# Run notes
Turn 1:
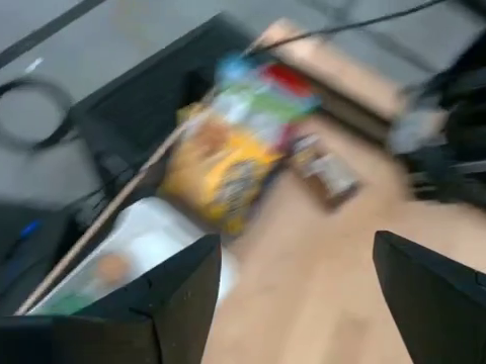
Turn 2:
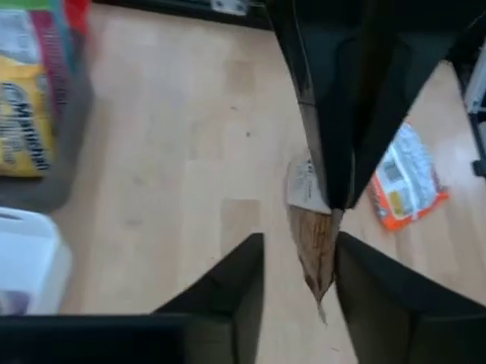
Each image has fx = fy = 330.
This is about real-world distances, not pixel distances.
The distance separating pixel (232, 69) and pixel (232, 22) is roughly 8.4 cm.
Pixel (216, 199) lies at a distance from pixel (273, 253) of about 9.6 cm.
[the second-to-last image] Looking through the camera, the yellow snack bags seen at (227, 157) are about 38.5 cm away.
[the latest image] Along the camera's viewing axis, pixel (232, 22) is 50.3 cm out.
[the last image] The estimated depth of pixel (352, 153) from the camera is 9.8 cm.
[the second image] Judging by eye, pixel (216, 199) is 40.4 cm from the camera.
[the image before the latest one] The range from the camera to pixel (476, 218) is 53.5 cm.
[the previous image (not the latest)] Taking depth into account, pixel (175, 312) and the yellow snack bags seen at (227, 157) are 32.2 cm apart.
